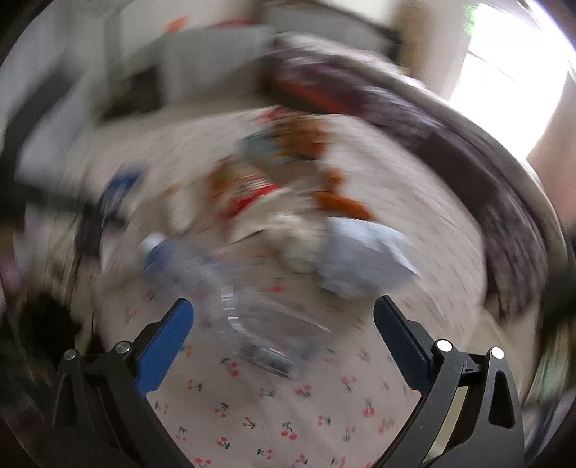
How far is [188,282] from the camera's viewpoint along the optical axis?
0.204m

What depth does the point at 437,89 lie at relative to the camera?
1.673 meters

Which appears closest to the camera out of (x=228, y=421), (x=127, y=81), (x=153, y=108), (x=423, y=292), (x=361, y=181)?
(x=228, y=421)

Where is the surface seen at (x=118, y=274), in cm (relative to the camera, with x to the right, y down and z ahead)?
(-18.0, 3.9, 19.2)

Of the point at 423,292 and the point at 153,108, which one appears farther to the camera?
the point at 153,108

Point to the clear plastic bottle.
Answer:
(230,295)

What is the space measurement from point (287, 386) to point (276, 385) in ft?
0.033

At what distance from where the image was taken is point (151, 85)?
88.4 cm

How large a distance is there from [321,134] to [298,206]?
9.6 cm

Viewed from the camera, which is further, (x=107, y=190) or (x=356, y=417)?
(x=107, y=190)

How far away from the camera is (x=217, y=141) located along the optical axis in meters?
0.365

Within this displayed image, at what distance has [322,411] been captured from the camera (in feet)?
0.487

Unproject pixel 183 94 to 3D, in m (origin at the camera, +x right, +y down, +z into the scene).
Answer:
(-0.602, -0.865, 1.032)

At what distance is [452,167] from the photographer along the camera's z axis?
42.7 cm

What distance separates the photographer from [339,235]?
20.1 centimetres

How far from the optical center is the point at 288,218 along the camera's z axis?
9.12 inches

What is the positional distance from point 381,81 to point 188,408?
42.26 inches

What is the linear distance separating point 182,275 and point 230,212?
83mm

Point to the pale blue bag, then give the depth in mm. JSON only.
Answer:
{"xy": [360, 256], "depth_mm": 175}
